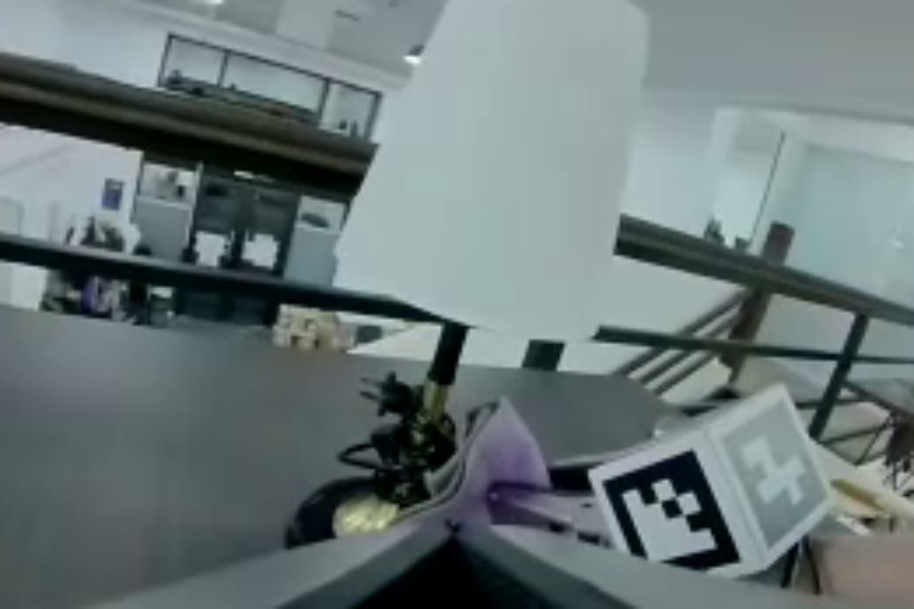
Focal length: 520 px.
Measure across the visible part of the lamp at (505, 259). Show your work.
Physical size ≈ 13.8 cm
Edges: (343, 231), (609, 277)
Apparent size = √((609 − 343)² + (277 − 231)²) = 270 px
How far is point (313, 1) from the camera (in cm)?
568.0
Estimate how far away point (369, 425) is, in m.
0.513
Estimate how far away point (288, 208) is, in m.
7.462
